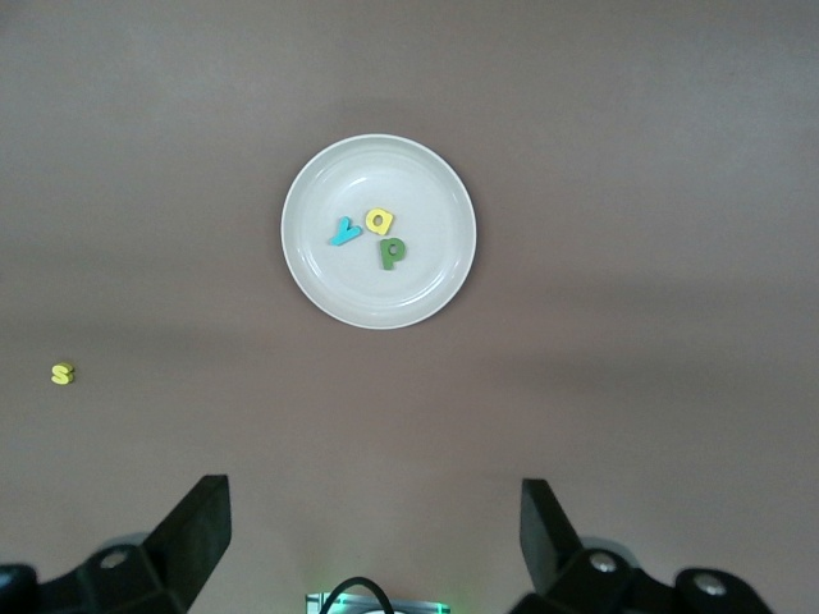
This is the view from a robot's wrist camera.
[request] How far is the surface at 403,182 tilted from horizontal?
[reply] Around 2°.
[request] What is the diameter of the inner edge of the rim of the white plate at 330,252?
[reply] Around 0.188 m.
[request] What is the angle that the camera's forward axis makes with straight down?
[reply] Around 16°.
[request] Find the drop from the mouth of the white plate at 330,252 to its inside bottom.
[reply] Around 0.019 m.
